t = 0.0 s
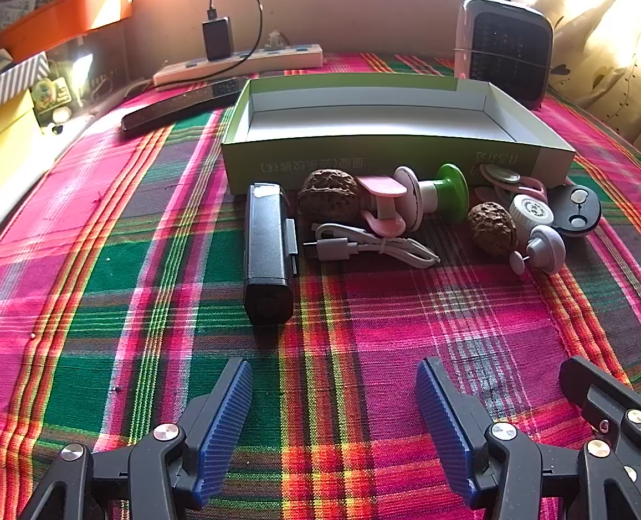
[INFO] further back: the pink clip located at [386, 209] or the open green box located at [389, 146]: the open green box
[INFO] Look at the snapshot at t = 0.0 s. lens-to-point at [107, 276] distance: 16 cm
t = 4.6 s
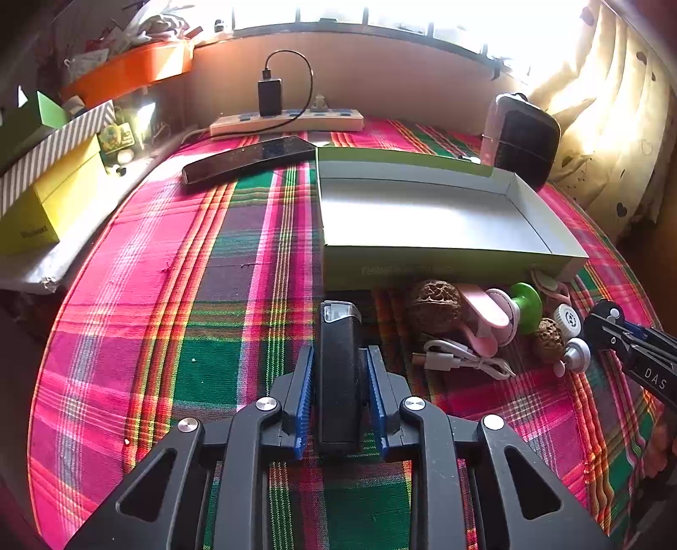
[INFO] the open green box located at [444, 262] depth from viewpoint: 14 cm
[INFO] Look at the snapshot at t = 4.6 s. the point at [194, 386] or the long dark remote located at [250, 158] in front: the point at [194, 386]
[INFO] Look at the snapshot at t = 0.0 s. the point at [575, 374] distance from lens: 10 cm
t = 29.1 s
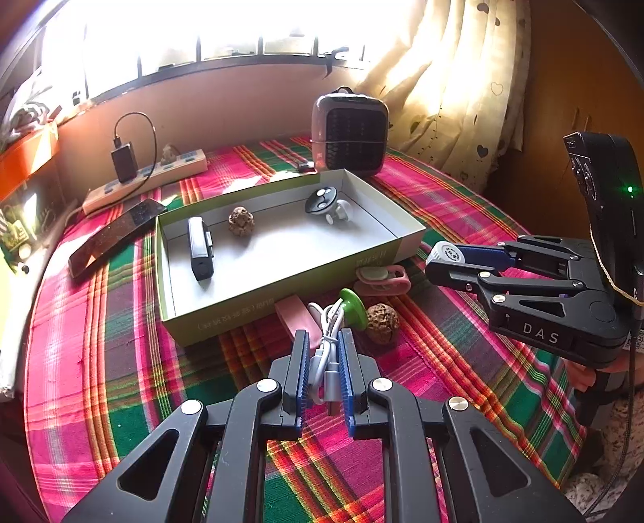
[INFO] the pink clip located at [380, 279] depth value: 19 cm
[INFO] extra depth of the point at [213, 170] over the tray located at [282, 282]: 22 cm
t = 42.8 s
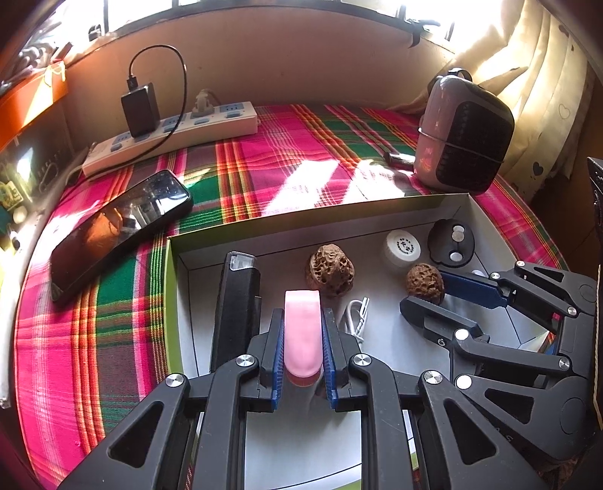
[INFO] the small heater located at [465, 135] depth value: 16 cm
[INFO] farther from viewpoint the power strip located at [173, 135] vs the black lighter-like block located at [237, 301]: the power strip
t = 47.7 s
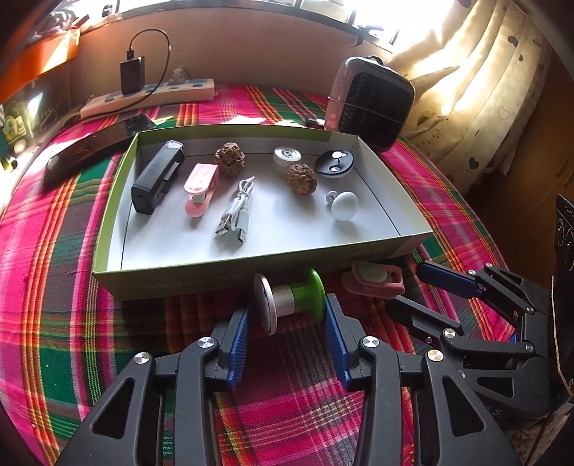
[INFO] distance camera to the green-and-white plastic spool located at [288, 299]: 11 cm
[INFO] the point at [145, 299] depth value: 11 cm
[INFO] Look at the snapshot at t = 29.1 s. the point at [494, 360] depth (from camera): 17 cm
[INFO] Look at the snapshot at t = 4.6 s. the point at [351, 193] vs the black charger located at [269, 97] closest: the point at [351, 193]
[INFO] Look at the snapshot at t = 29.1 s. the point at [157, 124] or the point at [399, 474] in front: the point at [399, 474]
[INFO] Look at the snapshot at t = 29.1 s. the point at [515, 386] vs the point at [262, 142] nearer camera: the point at [515, 386]
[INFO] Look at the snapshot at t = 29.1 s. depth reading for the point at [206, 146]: 47 cm
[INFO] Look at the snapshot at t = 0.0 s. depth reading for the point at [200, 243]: 18 cm
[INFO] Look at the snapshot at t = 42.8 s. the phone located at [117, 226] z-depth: 15 cm
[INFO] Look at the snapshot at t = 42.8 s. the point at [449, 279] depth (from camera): 13 cm
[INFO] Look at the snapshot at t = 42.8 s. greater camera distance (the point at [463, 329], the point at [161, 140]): the point at [161, 140]
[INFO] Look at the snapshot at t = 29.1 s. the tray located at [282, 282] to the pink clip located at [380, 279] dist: 8 cm
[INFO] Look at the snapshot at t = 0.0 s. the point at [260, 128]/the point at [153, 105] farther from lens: the point at [153, 105]
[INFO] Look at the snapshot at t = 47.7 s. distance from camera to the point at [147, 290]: 10 cm
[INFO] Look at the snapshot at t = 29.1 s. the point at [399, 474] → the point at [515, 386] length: 19 cm
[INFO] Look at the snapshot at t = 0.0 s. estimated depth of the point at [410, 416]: 11 cm
